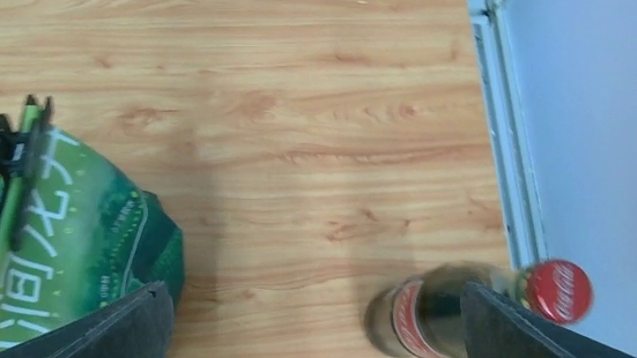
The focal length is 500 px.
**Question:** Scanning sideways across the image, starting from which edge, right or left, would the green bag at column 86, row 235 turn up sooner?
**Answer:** Left.

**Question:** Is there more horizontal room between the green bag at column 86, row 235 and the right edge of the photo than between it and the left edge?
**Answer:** Yes.

